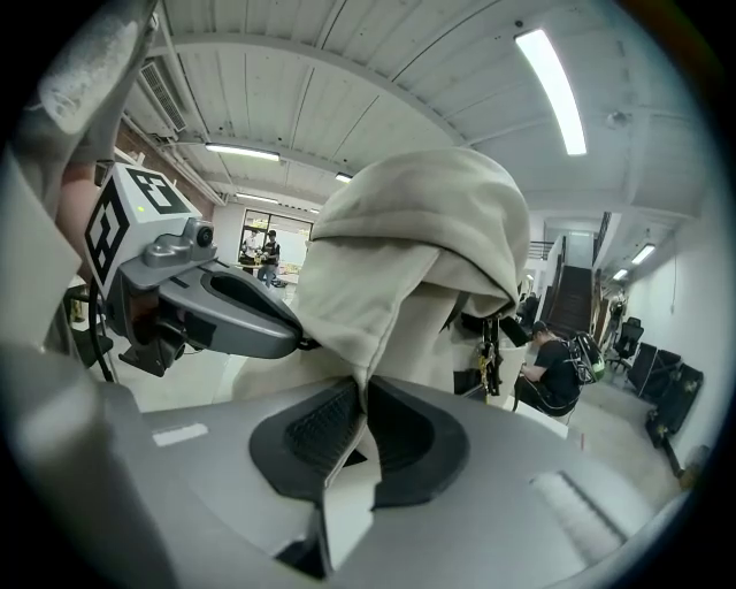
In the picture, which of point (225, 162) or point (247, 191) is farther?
point (247, 191)

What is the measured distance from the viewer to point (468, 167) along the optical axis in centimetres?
11.3

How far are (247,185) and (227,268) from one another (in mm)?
5236

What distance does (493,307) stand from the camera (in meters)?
0.140

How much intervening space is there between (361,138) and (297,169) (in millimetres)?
1736

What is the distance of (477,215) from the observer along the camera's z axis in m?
0.108

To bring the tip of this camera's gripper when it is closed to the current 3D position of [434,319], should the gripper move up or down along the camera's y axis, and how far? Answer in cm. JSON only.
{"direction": "up", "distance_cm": 3.1}

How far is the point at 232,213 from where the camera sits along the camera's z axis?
4.533 m

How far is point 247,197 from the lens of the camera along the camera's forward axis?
414.4cm

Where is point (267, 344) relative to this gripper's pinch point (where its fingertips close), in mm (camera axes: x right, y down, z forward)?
(-64, -15, 4)

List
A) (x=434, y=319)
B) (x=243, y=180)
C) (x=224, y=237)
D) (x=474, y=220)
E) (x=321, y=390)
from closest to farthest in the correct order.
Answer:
1. (x=321, y=390)
2. (x=474, y=220)
3. (x=434, y=319)
4. (x=243, y=180)
5. (x=224, y=237)

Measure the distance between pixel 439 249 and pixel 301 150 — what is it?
3438mm

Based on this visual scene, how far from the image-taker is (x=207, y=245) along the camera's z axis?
0.121m

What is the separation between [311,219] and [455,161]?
237.73 inches

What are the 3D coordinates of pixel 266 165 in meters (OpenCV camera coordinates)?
(-2.067, -2.607, 2.801)

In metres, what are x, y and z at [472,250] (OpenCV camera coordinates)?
(0.074, -0.029, 0.108)

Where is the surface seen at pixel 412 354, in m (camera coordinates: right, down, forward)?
(0.037, 0.052, 0.132)

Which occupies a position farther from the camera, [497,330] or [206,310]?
[497,330]

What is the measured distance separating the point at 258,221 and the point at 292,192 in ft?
5.947

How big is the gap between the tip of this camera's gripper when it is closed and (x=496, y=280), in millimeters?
122

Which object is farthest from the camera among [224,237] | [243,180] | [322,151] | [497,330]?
[224,237]

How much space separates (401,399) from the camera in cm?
7.6

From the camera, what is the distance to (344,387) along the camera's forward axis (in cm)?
8.9

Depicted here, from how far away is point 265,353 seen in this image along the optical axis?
11.1cm

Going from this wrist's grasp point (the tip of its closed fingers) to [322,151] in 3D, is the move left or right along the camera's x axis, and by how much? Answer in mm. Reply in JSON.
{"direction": "left", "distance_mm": 715}

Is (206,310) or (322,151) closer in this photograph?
(206,310)

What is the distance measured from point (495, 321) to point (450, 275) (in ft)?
0.333
